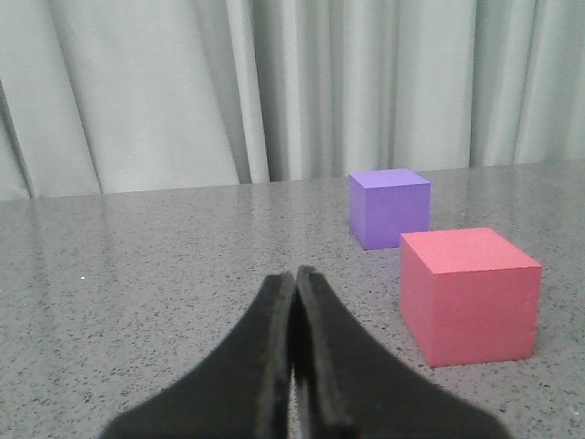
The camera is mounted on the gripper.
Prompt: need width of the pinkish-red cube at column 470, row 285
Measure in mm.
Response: 85

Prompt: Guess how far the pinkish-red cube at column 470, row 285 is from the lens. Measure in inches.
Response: 9

